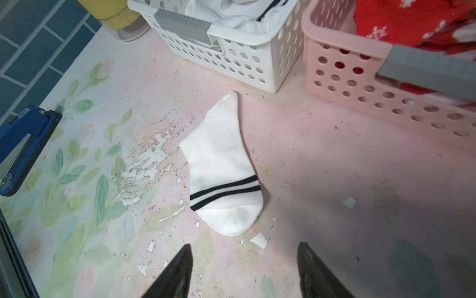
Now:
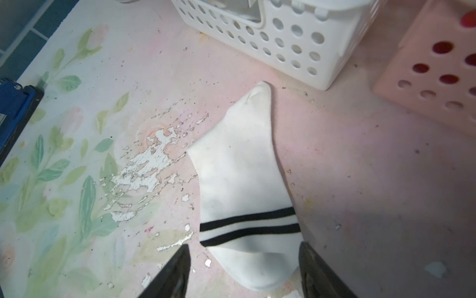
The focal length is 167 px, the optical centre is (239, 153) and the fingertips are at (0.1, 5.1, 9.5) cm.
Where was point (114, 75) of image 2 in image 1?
[120, 96]
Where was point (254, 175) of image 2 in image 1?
[228, 156]
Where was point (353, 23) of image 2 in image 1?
[269, 49]
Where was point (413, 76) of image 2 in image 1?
[319, 78]
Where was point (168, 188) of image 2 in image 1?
[166, 175]
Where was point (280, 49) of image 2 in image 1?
[239, 67]
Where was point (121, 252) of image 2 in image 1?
[130, 228]
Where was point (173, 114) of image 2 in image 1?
[167, 120]
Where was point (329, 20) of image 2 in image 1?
[257, 49]
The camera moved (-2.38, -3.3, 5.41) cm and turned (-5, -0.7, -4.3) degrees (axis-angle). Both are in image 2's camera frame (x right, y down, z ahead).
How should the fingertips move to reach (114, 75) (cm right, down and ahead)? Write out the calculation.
Same point in image 1: (120, 96)
Lens distortion: small
Corrected for the turn = (120, 96) rotated by (5, 0.7, 4.3) degrees = (124, 71)
Shift in x = 124 - 114 = 10 px
Pixels from centre = 124 - 239 = -115 px
Depth = (focal length · move right - pixels from centre · move ahead) / shift = (167 · (-2.38) - (-115) · 5.41) / 10 = (-397.46 - (-622.15)) / 10 = 224.69 / 10 = 22.5 cm
Right of the camera ≈ -16.9 cm
Down from the camera ≈ -9.8 cm
Offset = (right, down, depth) - fingertips = (-16.9, -9.8, 22.5) - (0.1, 5.1, 9.5) = (-17.0, -14.9, 13.0) cm
If I closed now, would that point be between the fingertips? no
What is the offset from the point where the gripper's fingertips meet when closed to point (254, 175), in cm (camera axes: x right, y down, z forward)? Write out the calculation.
Same point in image 1: (228, 156)
Lens distortion: small
Corrected for the turn = (228, 156) rotated by (5, 0.7, 4.3) degrees = (230, 141)
Shift in y = 141 - 175 = -34 px
Pixels from centre = 141 - 153 = -12 px
Depth = (focal length · move down - pixels from centre · move ahead) / shift = (167 · (-3.3) - (-12) · 5.41) / (-34) = (-551.1 - (-64.92)) / (-34) = -486.18 / (-34) = 14.3 cm
Right of the camera ≈ 1.3 cm
Down from the camera ≈ 1.7 cm
Offset = (right, down, depth) - fingertips = (1.3, 1.7, 14.3) - (0.1, 5.1, 9.5) = (1.2, -3.4, 4.8) cm
If I closed now, would that point be between the fingertips? no
